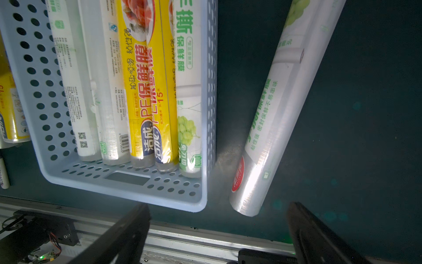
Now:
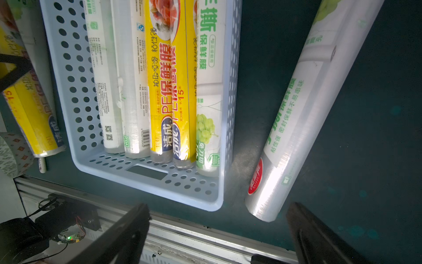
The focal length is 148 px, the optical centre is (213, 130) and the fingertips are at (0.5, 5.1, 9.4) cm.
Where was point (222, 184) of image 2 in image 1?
[205, 184]
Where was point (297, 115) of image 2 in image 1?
[273, 114]
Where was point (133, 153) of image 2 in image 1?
[111, 160]
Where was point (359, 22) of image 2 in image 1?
[322, 27]
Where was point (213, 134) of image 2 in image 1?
[194, 135]
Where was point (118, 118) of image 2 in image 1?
[92, 124]
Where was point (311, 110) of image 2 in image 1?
[285, 108]
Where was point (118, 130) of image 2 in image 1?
[94, 136]
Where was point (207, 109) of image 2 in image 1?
[187, 111]
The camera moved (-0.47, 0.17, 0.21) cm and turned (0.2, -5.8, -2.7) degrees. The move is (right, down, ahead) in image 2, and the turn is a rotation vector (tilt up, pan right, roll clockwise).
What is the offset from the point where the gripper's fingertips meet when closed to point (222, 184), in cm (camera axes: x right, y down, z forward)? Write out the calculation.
In image 1: (205, 184)
Lens distortion: small
Corrected for the turn = (205, 184) rotated by (-0.2, 5.8, 2.7) degrees = (217, 184)
Shift in x = 217 − 222 = -5 px, too small to triangulate
Depth ≈ 16.0 cm
Right of the camera ≈ 1.0 cm
Down from the camera ≈ 5.5 cm
Offset = (right, down, depth) − fingertips = (1.0, 5.5, 16.0) − (0.5, 5.1, 9.4) = (0.5, 0.4, 6.6) cm
Between the fingers? no
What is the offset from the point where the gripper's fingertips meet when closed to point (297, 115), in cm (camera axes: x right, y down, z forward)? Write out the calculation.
In image 1: (273, 114)
Lens distortion: small
Corrected for the turn = (273, 114) rotated by (-0.2, 5.8, 2.7) degrees = (292, 117)
Shift in x = 292 − 297 = -5 px, too small to triangulate
Depth ≈ 15.9 cm
Right of the camera ≈ 9.0 cm
Down from the camera ≈ -1.4 cm
Offset = (right, down, depth) − fingertips = (9.0, -1.4, 15.9) − (0.5, 5.1, 9.4) = (8.5, -6.5, 6.5) cm
Between the fingers? no
